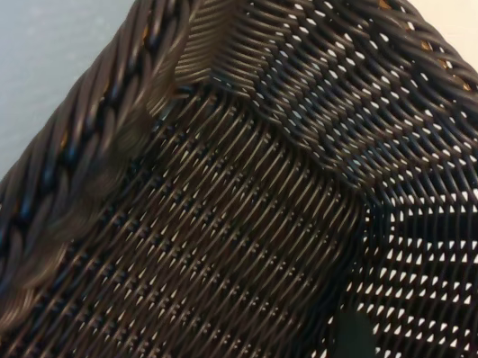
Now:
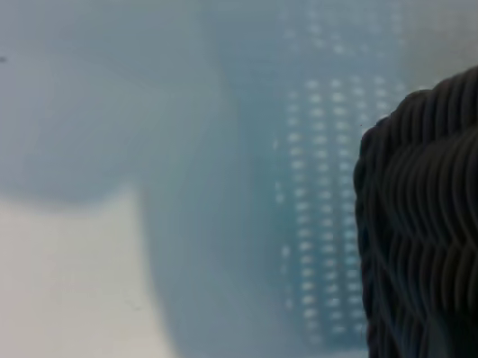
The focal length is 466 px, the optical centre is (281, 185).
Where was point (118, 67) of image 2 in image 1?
out of view
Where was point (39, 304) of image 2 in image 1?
out of view
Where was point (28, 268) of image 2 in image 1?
out of view
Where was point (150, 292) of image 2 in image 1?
out of view
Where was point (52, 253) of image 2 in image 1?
out of view
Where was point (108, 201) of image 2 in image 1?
out of view
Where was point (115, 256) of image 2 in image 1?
out of view
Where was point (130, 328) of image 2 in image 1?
out of view
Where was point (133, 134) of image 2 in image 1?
out of view
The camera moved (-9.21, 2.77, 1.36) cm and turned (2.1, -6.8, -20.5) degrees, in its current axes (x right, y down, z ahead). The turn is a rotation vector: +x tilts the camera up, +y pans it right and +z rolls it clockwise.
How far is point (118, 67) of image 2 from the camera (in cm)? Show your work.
Match in image 1: out of view, so can't triangulate
Depth by eye ≈ 20.1 cm
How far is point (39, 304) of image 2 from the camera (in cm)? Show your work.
Match in image 1: out of view, so can't triangulate
Depth by eye ≈ 18.9 cm
